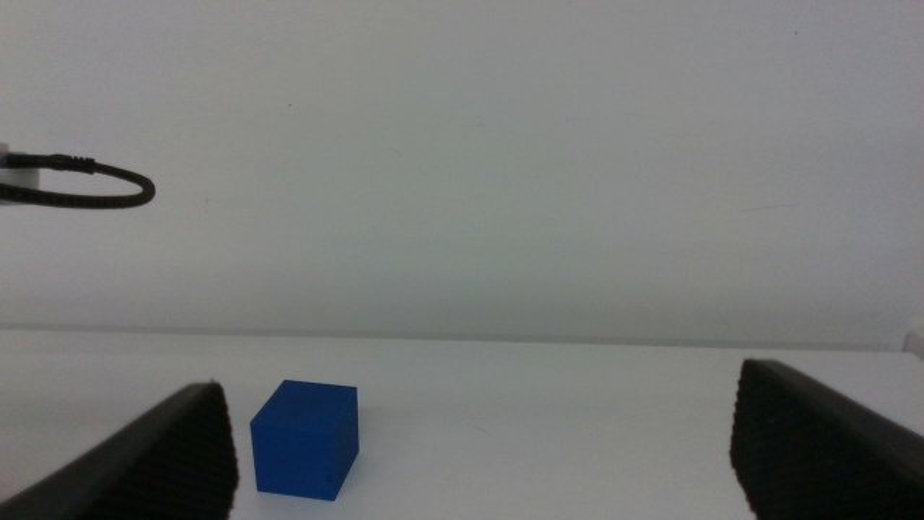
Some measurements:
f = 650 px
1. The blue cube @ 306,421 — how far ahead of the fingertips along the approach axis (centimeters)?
24.6 cm
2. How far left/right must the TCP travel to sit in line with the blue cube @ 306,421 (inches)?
left 4.0 in
